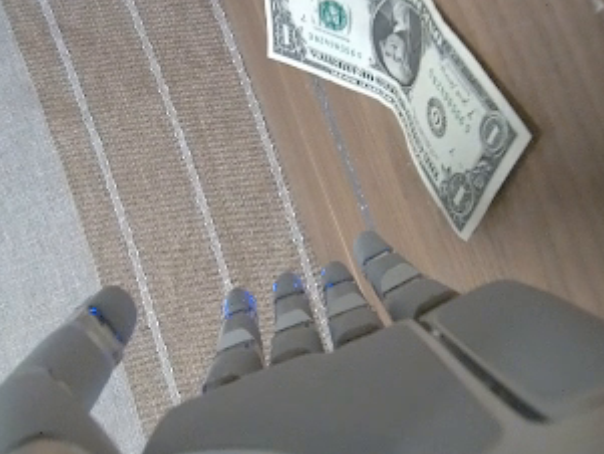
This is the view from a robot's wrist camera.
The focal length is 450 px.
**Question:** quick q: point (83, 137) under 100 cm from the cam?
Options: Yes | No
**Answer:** Yes

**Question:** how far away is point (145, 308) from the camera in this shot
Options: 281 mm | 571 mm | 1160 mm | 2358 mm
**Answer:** 571 mm

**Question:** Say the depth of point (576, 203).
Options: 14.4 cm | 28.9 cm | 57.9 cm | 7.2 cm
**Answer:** 14.4 cm

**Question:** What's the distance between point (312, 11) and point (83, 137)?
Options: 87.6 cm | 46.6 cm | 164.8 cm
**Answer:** 46.6 cm

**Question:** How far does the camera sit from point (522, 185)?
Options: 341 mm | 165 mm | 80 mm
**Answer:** 165 mm

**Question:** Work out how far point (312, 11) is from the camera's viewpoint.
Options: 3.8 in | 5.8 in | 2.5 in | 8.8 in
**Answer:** 8.8 in

